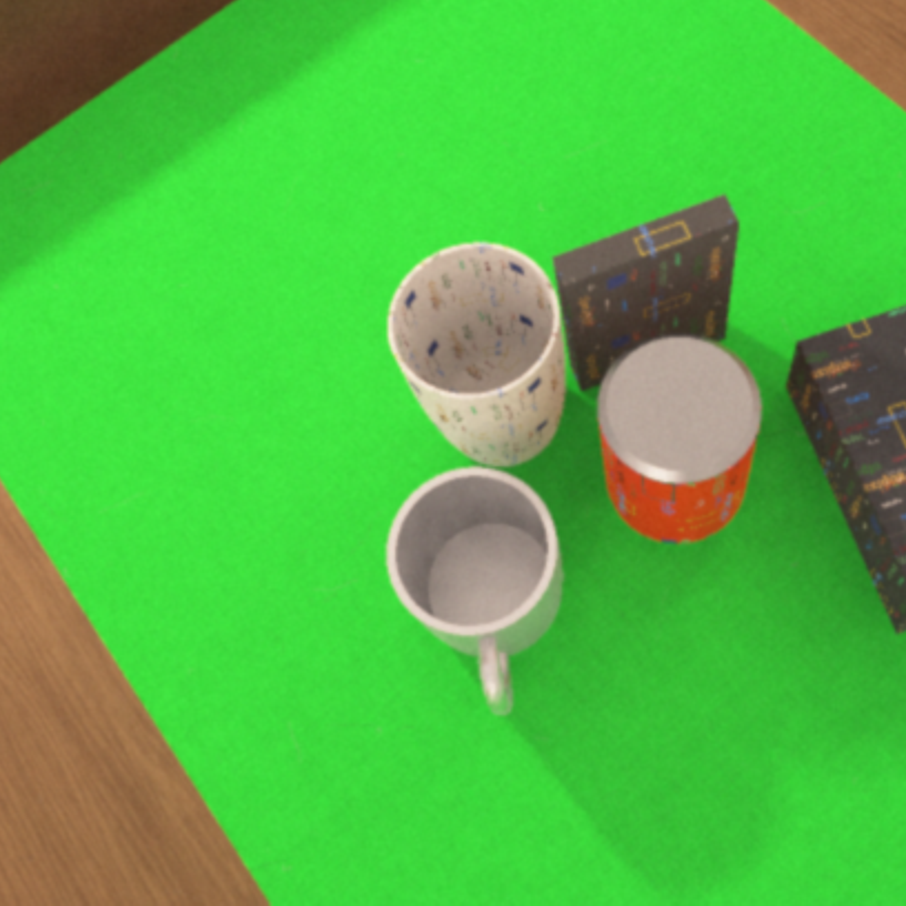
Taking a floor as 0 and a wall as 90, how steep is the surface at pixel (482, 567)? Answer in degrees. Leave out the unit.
0

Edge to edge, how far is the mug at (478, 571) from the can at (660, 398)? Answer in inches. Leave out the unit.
1.5

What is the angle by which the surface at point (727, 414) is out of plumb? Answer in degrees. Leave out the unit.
90

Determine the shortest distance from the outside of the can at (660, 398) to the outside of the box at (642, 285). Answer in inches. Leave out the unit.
1.2

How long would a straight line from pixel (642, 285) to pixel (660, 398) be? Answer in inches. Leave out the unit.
2.5

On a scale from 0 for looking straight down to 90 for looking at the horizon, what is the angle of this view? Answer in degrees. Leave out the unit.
22

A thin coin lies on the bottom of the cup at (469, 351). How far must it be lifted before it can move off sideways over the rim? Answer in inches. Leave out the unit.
4.4

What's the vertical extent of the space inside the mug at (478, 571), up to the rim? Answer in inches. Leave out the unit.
2.9

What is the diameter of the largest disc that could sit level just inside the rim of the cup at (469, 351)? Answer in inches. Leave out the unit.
3.1

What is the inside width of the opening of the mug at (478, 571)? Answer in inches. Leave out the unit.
2.9

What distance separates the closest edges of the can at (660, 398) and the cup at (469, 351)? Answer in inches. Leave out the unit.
1.0

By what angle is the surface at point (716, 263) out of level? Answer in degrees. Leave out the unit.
90

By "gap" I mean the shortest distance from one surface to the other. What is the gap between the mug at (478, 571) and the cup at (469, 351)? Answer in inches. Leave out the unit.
0.8

